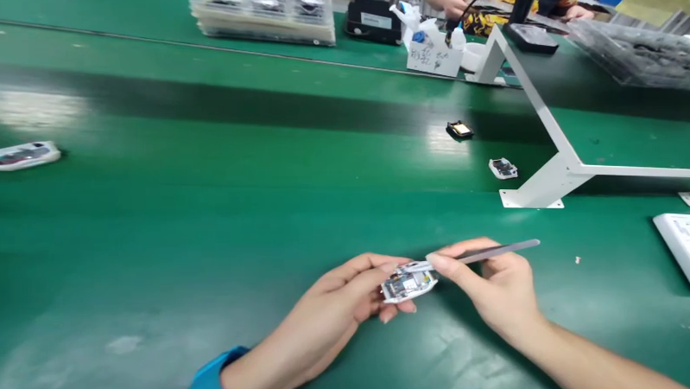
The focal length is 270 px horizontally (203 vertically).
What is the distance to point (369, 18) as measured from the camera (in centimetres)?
60.3

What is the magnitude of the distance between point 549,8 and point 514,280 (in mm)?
1170

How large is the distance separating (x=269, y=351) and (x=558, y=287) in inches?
11.44

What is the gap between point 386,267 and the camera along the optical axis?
26.8 centimetres

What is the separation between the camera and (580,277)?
275mm

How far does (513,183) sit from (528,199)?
5.4 cm

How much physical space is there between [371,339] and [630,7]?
0.769m

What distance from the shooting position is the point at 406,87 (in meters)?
0.551

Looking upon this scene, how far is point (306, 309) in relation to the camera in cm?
24.6

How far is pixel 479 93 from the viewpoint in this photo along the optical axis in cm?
55.9

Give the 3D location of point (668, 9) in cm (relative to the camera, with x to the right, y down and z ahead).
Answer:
(55.1, -44.6, 28.1)

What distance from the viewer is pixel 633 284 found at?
10.19 inches

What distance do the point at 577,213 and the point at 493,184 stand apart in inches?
5.58

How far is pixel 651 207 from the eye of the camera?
0.309m

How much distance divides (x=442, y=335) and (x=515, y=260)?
12.8cm

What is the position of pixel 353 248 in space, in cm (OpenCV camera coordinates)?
(1.2, 8.2, 34.6)

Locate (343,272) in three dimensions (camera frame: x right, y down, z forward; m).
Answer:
(0.001, 0.093, 0.278)

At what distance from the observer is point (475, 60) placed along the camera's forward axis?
1.760 feet
